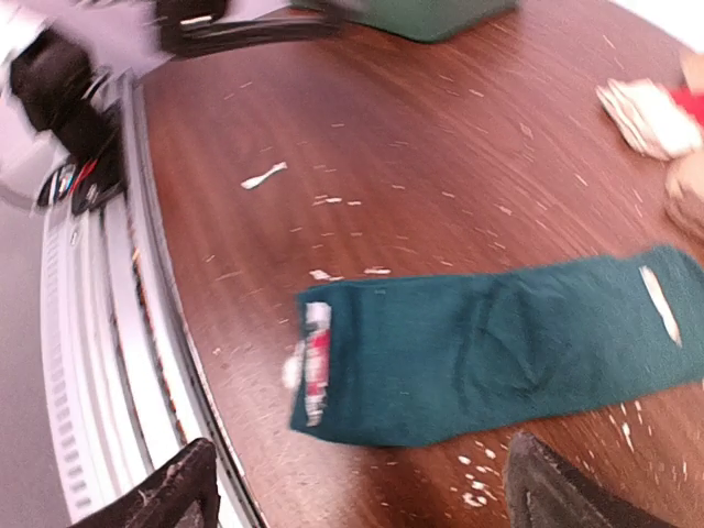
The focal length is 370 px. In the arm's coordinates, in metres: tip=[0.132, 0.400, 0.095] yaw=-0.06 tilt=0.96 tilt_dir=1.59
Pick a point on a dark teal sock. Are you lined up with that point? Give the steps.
Dark teal sock: at (438, 358)
Where the gripper would land if it went straight down: (383, 464)
Gap right in the image ≈ 0.029 m
Gap up in the image ≈ 0.051 m
Image right, in the arm's axes = (cos(yaw), sin(yaw)) = (cos(-0.06), sin(-0.06)) = (0.998, -0.060)
Image up, in the arm's axes = (-sin(yaw), cos(yaw)) = (0.060, 0.998)
Move = gap right × image right + gap up × image up = 0.029 × (0.998, -0.060) + 0.051 × (0.060, 0.998) = (0.032, 0.049) m
Goal = tip + move = (0.132, 0.400) + (0.032, 0.049) = (0.164, 0.449) m
Length of the move = √(0.032² + 0.049²) = 0.059 m
Lined up (within 0.02 m)? 0.059 ≥ 0.02, so no
